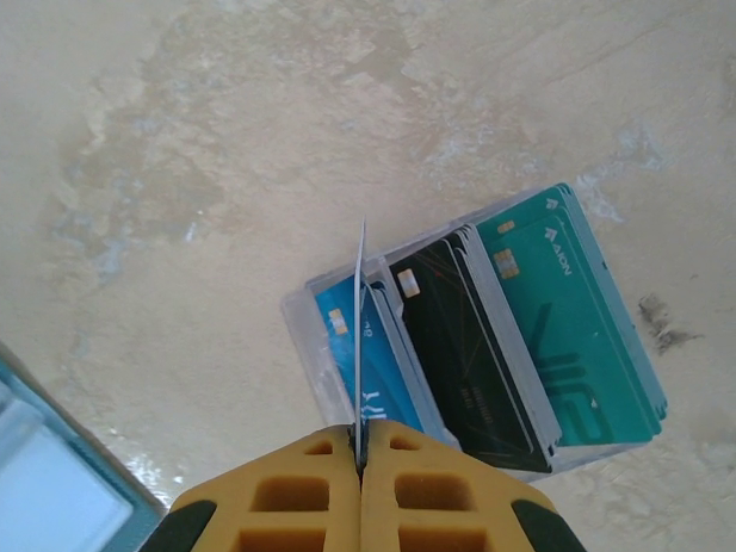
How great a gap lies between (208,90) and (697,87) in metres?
0.262

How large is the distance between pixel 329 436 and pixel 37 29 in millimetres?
287

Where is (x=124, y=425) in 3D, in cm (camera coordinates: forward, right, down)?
(22.8, -12.0, 7.3)

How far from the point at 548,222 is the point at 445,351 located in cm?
6.2

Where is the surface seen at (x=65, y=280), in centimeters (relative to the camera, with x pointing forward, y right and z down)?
(23.5, -15.4, 0.2)

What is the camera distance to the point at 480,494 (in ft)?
0.214

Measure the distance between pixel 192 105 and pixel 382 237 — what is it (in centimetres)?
12.3

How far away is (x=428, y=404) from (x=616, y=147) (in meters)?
0.172

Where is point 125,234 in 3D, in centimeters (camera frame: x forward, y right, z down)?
(23.8, -12.4, -2.1)

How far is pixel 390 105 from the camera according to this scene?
9.77 inches

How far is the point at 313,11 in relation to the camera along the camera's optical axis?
253mm

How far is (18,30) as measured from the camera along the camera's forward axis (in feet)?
0.814

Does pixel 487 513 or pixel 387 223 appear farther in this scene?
pixel 387 223

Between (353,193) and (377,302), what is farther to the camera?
(353,193)

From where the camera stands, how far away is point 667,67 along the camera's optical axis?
10.00 inches

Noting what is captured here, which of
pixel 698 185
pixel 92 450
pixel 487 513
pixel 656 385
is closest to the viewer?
pixel 487 513

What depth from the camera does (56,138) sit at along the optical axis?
0.795 ft

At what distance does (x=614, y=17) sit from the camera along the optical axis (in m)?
0.256

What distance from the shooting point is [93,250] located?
0.237 meters

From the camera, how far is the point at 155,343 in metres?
0.232

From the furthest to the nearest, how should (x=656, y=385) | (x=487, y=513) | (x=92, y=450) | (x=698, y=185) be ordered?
(x=698, y=185), (x=92, y=450), (x=656, y=385), (x=487, y=513)

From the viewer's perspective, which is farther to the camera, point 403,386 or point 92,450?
point 92,450

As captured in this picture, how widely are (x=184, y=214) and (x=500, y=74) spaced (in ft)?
0.598
